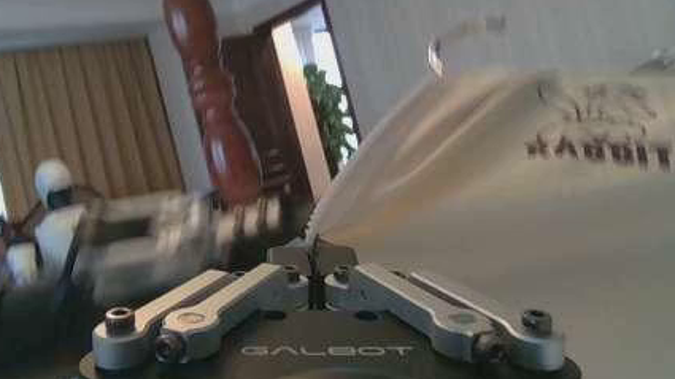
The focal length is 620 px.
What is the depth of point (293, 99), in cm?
572.3
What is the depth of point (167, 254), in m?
0.248
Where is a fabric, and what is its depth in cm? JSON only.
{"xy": [83, 105], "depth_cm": 534.9}
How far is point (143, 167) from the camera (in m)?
5.527
